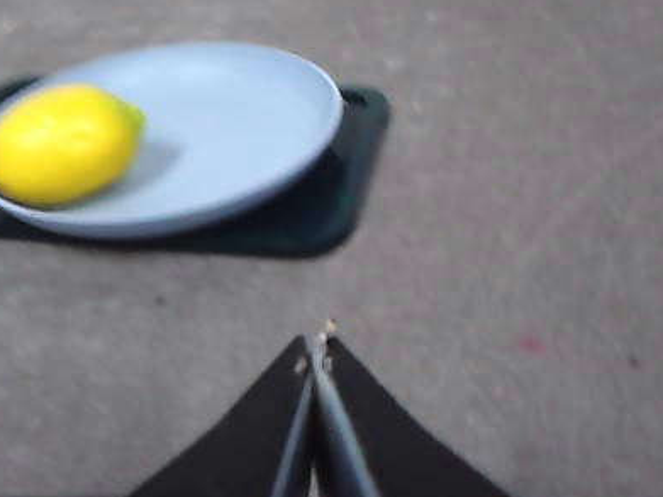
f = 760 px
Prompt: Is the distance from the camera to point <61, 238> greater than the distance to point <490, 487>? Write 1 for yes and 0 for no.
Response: 1

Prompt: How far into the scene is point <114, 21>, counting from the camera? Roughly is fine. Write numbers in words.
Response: Six hundred eighteen millimetres

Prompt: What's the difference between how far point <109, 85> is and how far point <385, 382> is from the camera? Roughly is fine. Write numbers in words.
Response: One hundred seventy-four millimetres

